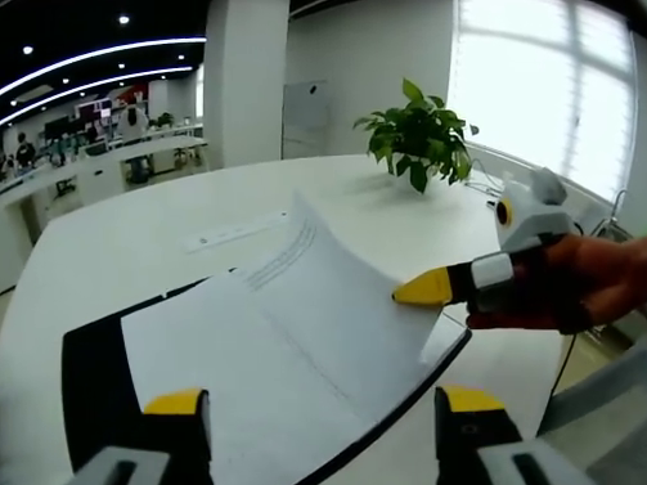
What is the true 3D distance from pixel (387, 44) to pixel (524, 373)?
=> 308.0 centimeters
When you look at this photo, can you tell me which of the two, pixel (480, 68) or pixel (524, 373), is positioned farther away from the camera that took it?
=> Pixel (480, 68)
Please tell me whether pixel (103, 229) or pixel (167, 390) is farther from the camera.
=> Pixel (103, 229)
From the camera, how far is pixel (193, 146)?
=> 203.8 centimeters
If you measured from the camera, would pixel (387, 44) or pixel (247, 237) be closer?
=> Pixel (247, 237)
